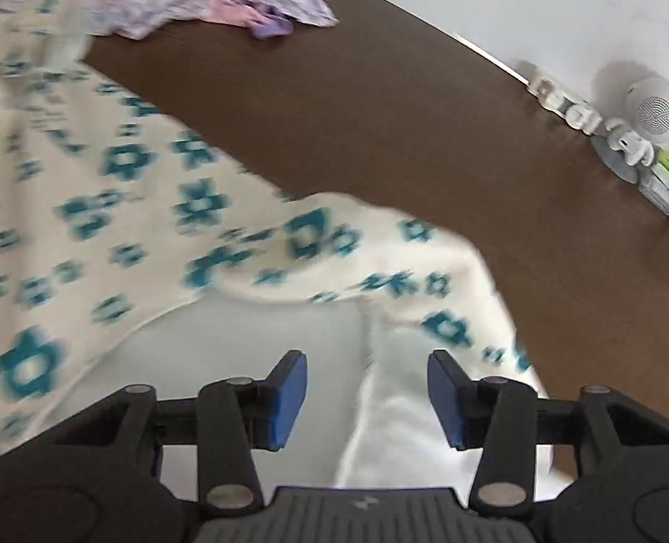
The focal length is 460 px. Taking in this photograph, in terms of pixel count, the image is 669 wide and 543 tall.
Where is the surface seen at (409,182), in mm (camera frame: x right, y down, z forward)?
(54, -65, 333)

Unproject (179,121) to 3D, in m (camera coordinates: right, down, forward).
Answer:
(-0.108, -0.101, 0.294)

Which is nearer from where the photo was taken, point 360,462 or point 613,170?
point 360,462

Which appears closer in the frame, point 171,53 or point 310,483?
point 310,483

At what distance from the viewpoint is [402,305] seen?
0.23 metres

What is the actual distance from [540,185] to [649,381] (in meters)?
0.20

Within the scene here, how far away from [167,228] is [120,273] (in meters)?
0.04

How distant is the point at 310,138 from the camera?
1.071ft

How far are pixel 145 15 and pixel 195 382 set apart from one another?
315 mm

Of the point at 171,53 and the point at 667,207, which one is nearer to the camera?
the point at 171,53

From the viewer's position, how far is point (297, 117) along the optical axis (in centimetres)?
33.6

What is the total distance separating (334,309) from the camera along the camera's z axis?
0.775 feet

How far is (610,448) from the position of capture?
6.2 cm

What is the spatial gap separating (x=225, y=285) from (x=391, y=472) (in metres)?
0.12

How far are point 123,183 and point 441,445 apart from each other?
0.22m

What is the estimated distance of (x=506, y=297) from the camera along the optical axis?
0.29m

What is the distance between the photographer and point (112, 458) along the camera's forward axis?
62mm

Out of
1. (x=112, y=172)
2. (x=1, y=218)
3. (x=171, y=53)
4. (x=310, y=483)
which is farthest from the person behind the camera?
(x=171, y=53)

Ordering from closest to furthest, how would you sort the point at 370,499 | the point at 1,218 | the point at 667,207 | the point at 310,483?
the point at 370,499 < the point at 310,483 < the point at 1,218 < the point at 667,207

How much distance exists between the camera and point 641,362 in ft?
0.99

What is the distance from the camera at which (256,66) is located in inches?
14.26

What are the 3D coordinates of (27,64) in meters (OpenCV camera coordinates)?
(-0.233, -0.149, 0.266)

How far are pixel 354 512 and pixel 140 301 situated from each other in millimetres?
185
